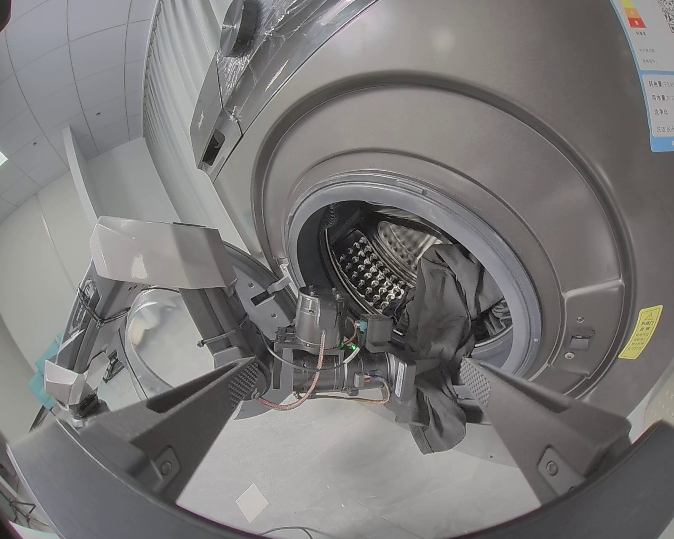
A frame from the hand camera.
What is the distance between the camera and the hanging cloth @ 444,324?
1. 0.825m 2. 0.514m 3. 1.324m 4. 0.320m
4.
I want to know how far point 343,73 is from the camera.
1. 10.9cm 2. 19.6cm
1.
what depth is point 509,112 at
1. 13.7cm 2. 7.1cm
2.
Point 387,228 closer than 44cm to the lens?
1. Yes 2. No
2.
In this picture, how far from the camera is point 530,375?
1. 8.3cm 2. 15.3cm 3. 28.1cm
2.
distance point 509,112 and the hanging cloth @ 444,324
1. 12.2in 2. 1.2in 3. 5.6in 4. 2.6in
1.
